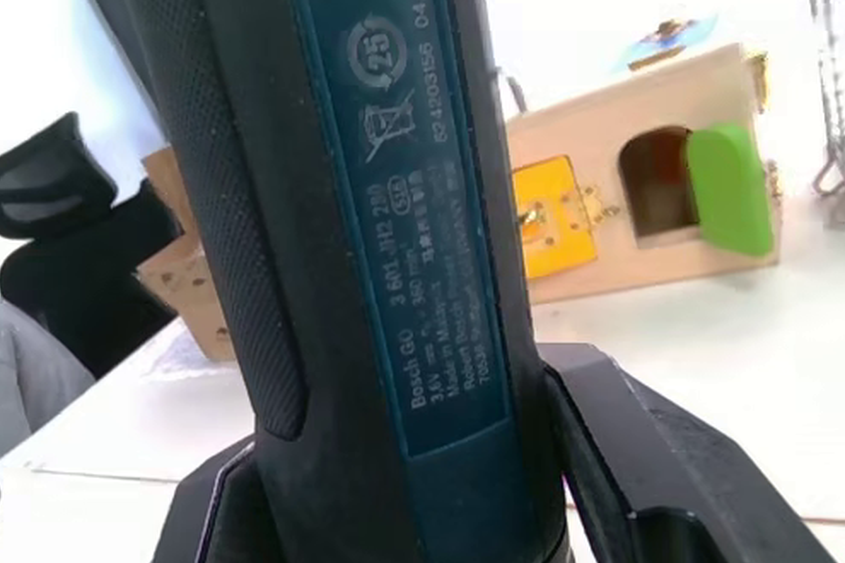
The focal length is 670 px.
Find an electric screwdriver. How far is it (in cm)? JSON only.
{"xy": [330, 104], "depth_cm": 5.7}
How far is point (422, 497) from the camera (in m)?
0.069
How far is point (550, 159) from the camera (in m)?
0.383
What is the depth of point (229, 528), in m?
0.073
